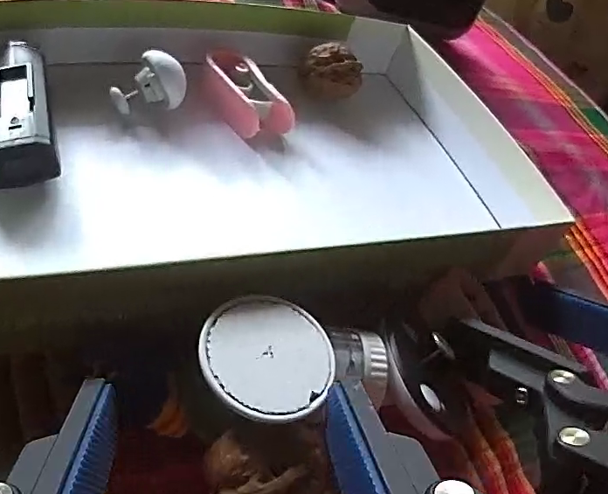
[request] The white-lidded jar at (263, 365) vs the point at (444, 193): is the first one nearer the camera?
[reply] Yes.
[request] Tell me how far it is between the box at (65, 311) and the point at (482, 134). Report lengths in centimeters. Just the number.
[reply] 20.4
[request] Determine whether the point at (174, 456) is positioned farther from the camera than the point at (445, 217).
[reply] No.
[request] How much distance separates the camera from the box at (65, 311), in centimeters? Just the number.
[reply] 12.6
